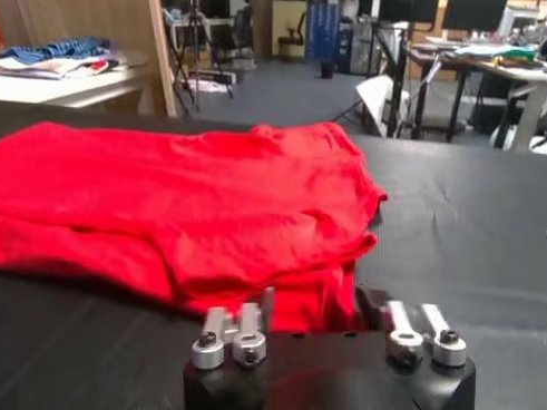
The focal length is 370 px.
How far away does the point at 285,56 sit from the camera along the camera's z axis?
23.596 feet

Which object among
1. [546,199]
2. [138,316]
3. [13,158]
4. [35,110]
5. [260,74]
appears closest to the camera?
[138,316]

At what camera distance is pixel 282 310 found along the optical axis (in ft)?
0.829

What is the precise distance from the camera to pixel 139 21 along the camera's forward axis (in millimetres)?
1437

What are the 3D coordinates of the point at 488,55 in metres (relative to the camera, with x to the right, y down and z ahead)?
(0.909, -0.633, 1.484)

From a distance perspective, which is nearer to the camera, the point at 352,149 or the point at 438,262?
the point at 438,262

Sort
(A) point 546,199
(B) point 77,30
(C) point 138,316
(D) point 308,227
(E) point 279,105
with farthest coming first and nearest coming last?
(E) point 279,105 → (B) point 77,30 → (A) point 546,199 → (D) point 308,227 → (C) point 138,316

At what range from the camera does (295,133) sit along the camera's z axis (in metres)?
0.546

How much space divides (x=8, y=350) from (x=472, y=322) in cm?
29.1

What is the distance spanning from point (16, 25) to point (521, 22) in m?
5.219

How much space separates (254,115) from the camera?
3.725 m

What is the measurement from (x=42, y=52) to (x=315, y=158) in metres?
0.934

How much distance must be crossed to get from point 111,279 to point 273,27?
7547mm

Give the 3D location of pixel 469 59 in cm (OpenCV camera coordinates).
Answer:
(89.8, -66.5, 161.5)

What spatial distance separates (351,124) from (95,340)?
3.431 meters

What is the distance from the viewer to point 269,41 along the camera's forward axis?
7.065 metres

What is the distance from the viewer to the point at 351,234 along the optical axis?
0.295 m

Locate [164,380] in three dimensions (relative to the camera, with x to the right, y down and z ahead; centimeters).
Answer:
(-6.0, 9.7, 20.3)

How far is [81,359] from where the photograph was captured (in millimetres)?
217

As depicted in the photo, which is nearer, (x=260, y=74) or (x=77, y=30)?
(x=77, y=30)

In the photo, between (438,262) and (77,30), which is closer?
(438,262)

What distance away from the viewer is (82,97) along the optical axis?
96.8cm

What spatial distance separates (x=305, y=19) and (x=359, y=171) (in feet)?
24.010
